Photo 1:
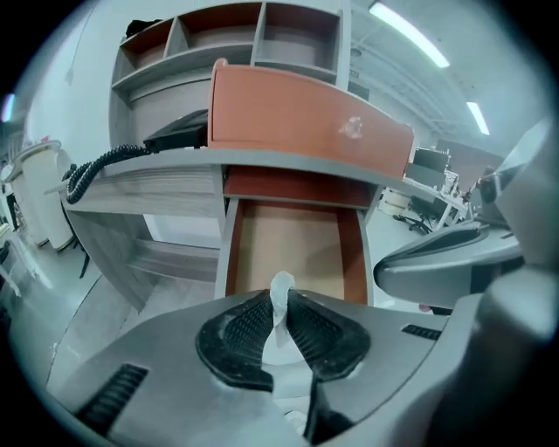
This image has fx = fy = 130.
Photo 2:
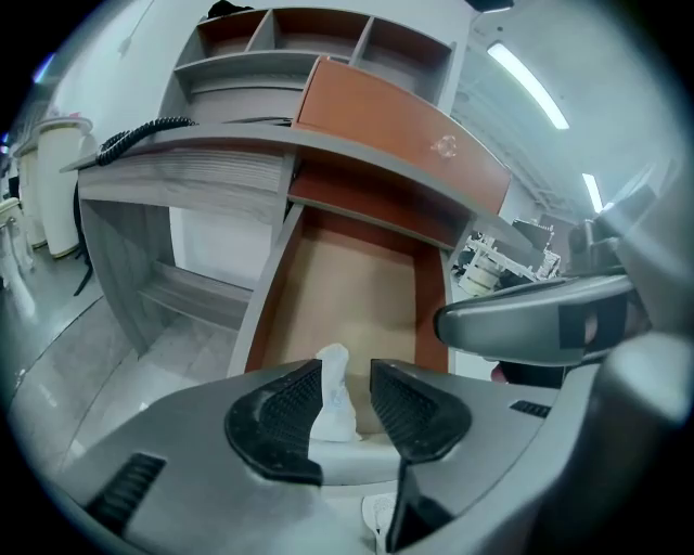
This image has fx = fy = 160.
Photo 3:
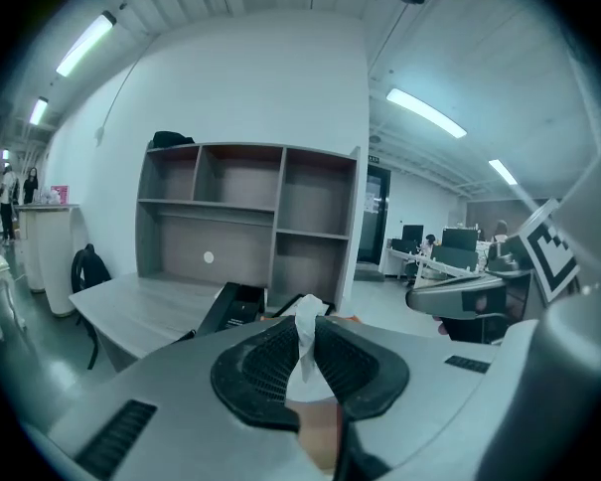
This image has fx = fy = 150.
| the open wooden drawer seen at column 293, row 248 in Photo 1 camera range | 0.213m |
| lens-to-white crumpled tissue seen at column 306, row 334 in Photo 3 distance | 0.096m |
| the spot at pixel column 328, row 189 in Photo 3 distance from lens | 0.600m |
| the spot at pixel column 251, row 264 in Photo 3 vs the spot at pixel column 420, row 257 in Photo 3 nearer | the spot at pixel column 251, row 264 in Photo 3 |
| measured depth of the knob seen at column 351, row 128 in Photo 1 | 0.105m |
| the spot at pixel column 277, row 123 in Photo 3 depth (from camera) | 0.551m |
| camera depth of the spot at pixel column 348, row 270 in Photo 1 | 0.192m |
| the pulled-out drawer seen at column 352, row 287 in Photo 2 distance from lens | 0.204m |
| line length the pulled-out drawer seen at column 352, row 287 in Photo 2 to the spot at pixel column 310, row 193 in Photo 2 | 0.119m |
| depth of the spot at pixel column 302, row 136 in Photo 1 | 0.106m |
